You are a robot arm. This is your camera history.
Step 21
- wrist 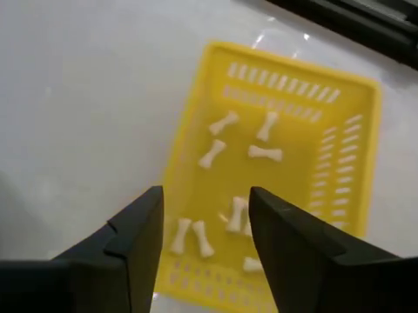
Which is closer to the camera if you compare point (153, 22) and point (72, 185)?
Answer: Point (72, 185)
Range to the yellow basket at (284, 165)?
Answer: 21.9 centimetres
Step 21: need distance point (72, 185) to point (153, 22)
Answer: 16.0 centimetres
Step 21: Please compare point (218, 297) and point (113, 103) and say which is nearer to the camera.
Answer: Point (218, 297)
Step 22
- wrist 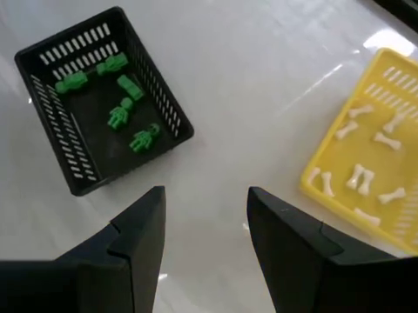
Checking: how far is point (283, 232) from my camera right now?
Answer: 8.0 centimetres
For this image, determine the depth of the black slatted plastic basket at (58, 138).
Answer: 23.6 centimetres
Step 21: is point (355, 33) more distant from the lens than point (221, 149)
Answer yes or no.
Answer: Yes
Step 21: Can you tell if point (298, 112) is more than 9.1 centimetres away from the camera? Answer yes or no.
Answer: Yes
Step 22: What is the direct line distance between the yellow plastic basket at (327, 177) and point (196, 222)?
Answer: 13.2 centimetres
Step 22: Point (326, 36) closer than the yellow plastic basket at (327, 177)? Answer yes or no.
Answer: No
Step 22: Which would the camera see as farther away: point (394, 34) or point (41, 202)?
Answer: Point (394, 34)
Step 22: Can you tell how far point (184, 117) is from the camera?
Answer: 23.9 centimetres
